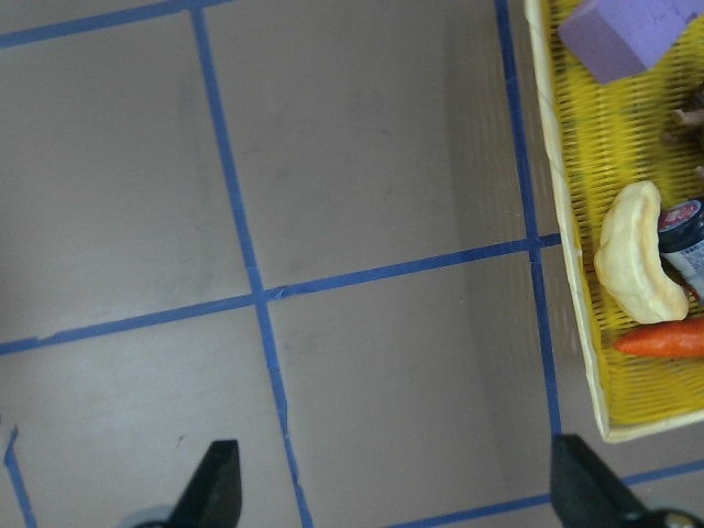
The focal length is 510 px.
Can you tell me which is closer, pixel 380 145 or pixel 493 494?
pixel 380 145

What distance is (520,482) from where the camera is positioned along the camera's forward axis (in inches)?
18.62

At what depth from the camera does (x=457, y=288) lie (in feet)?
1.442

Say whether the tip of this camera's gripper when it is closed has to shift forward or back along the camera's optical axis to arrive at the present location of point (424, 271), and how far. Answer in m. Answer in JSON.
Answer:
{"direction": "forward", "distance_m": 0.275}

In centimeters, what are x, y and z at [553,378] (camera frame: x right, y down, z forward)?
(18.0, 10.2, 45.8)

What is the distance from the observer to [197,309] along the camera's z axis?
43.3 cm

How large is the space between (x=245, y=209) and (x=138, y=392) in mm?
186

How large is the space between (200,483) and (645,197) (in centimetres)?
39.3

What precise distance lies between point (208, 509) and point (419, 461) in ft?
1.256

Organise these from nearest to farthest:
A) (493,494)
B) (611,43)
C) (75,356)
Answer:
1. (611,43)
2. (75,356)
3. (493,494)

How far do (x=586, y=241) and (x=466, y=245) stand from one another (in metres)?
0.100

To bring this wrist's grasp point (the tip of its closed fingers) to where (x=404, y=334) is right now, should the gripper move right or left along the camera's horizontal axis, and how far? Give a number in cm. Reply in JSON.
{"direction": "right", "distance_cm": 3.2}

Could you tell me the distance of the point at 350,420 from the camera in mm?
455

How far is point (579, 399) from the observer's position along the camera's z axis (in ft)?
1.517

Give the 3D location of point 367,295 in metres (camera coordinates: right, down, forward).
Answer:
(0.013, 0.025, 0.437)

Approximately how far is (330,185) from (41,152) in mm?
232

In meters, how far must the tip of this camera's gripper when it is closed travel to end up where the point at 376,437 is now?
0.314

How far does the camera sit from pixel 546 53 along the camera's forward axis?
0.350 m

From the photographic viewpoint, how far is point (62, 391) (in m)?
0.440

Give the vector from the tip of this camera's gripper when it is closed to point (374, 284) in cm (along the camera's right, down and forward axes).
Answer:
(0.6, -4.2, 27.5)

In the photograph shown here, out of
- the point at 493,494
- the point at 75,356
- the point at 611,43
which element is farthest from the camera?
the point at 493,494

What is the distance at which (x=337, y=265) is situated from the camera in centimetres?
43.2

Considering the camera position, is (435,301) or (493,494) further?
(493,494)

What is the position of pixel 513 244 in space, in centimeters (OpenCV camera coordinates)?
(13.6, -1.8, 43.6)

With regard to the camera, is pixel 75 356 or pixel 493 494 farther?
pixel 493 494

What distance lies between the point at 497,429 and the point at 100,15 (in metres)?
0.477

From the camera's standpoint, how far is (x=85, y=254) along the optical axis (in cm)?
42.1
